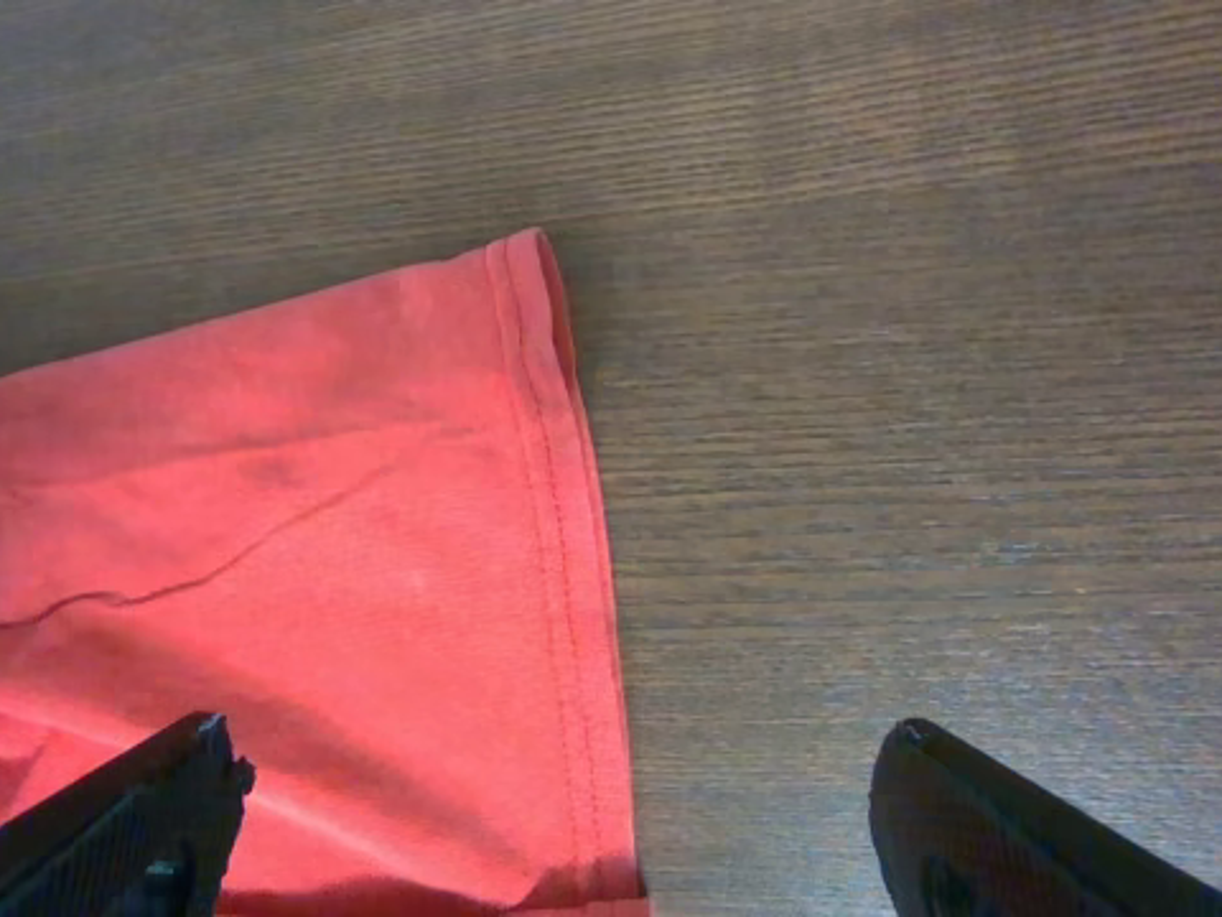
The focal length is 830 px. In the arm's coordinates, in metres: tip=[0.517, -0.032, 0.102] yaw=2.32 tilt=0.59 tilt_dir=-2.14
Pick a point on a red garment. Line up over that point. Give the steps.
Red garment: pixel (248, 518)
Going straight down, the gripper lands at: (628, 661)
Offset right in the picture ≈ -0.100 m
Offset up in the picture ≈ 0.035 m
Picture right, in the arm's axes = (cos(yaw), sin(yaw)) = (cos(2.32), sin(2.32)) = (-0.681, 0.732)
Picture up, in the arm's axes = (-sin(yaw), cos(yaw)) = (-0.732, -0.681)
Move = offset right · picture right + offset up · picture up = -0.100 · (-0.681, 0.732) + 0.035 · (-0.732, -0.681) = (0.042, -0.097) m
Target = tip + move = (0.517, -0.032) + (0.042, -0.097) = (0.559, -0.129) m
Length of the move = √(0.042² + (-0.097)²) = 0.106 m
Lined up to begin with (within 0.02 m)? 0.106 ≥ 0.02, so no
